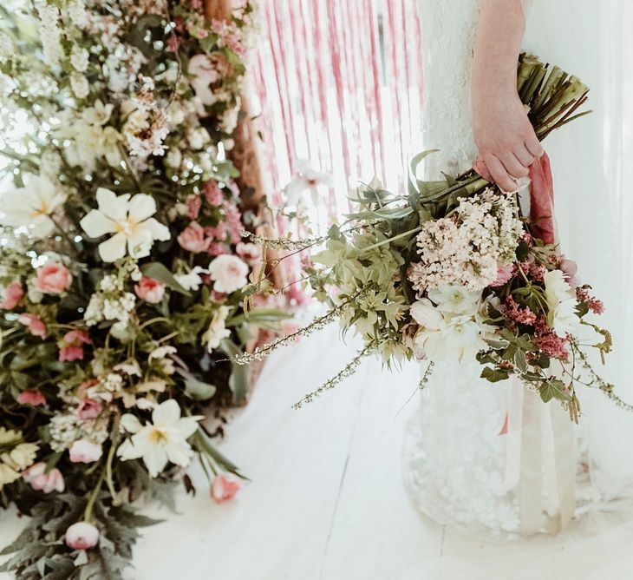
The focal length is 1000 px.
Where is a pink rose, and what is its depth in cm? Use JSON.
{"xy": [43, 478], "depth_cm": 161.6}
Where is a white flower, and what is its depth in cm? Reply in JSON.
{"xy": [124, 225], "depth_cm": 152.6}
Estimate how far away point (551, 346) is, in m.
1.186
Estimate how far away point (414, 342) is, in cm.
128.0
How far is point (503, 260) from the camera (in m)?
1.193
